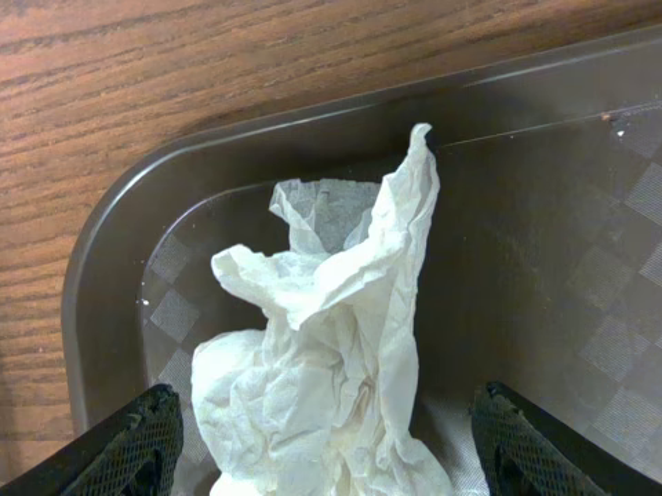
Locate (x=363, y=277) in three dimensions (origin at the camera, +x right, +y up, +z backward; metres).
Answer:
(0.006, -0.006, -0.091)

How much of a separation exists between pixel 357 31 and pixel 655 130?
84 millimetres

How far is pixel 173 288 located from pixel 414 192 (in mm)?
79

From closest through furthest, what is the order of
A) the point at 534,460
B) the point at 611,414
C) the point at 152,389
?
the point at 534,460 → the point at 152,389 → the point at 611,414

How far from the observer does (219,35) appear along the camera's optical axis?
0.138 m

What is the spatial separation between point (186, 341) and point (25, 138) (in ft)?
0.293

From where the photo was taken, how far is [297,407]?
0.092 metres

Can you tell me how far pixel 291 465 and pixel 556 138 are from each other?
0.340 ft

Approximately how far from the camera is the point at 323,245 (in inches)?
4.49

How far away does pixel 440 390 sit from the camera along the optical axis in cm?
12.1

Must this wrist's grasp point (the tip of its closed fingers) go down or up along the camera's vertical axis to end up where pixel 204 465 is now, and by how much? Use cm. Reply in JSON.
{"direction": "down", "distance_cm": 3.0}

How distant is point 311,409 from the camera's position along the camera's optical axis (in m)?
0.092

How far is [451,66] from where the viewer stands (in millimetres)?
126

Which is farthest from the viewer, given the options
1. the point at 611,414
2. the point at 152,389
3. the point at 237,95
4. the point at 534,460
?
the point at 237,95

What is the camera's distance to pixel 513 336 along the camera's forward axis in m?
0.119

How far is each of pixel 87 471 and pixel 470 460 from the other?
95 mm

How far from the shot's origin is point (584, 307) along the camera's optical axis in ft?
0.382

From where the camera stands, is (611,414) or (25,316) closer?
(611,414)

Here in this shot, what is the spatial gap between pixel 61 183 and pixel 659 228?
0.576ft

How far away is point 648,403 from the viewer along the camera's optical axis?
0.113 m

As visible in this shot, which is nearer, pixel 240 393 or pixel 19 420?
pixel 240 393

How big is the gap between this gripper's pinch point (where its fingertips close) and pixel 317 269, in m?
0.029

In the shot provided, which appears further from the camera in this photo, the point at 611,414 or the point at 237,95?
the point at 237,95

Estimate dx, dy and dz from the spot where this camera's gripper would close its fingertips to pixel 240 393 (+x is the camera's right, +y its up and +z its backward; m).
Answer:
(-0.017, 0.003, 0.000)

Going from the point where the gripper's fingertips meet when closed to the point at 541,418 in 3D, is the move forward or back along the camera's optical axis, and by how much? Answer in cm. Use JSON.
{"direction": "back", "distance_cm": 1.9}

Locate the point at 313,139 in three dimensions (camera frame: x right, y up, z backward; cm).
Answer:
(-0.5, 2.9, -12.0)

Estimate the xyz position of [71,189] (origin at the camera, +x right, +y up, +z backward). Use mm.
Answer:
(-85, 19, -143)
